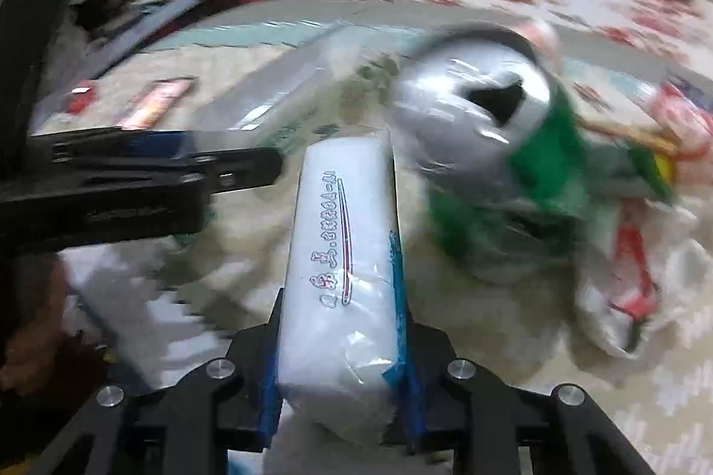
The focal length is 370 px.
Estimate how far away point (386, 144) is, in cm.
14.3
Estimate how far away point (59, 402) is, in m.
0.140
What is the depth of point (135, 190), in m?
0.106
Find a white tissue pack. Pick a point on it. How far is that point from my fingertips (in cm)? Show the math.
Where the fingertips would meet: at (342, 316), depth ≈ 12.9 cm
White tissue pack: at (341, 349), depth ≈ 8.8 cm
Ahead = object depth − fingertip depth = 8.8 − 12.9 = -4.1 cm
Right of the fingertips ≈ -0.1 cm
Down from the fingertips ≈ -0.3 cm
Total distance = √(ahead² + right² + down²) = √((-4.1)² + (-0.1)² + (-0.3)²) = 4.1 cm
